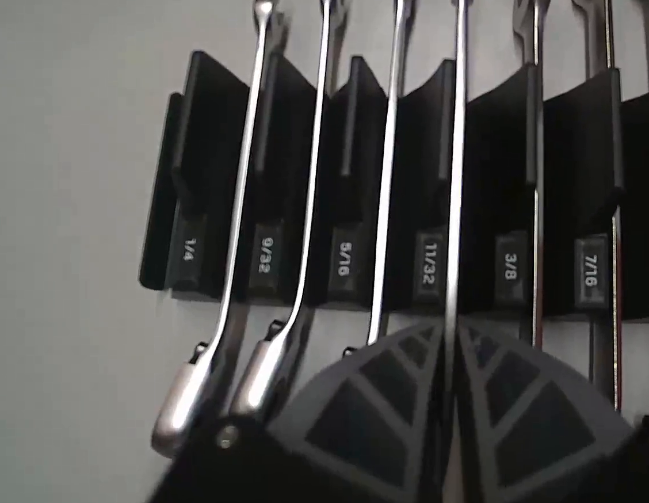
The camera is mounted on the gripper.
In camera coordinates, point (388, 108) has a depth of 14 cm.
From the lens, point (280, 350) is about 14 cm away.
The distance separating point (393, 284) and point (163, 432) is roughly 6 cm.
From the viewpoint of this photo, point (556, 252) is 12 cm away.
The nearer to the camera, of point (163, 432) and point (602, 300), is point (602, 300).
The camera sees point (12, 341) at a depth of 17 cm.
